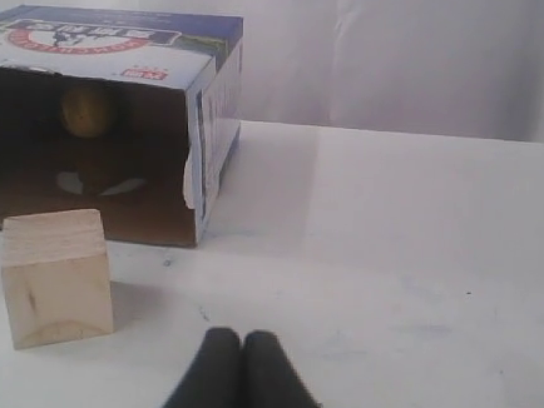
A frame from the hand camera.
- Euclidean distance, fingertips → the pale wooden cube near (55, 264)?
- Measured at the fingertips, my distance to the pale wooden cube near (55, 264) is 10.5 inches.
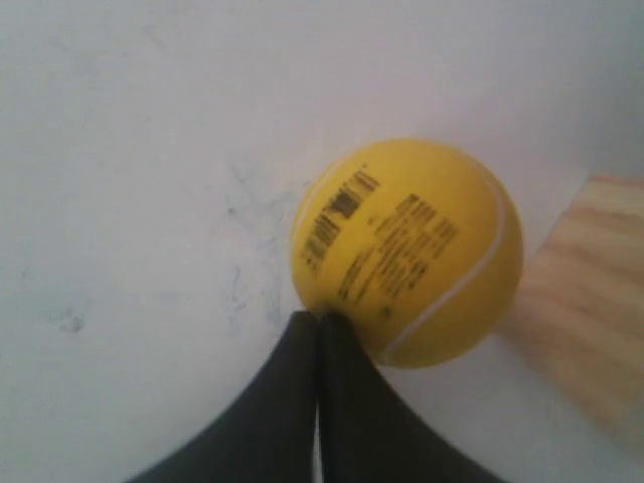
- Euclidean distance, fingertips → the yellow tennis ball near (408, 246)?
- Measured at the fingertips, my distance to the yellow tennis ball near (408, 246) is 1.3 inches.
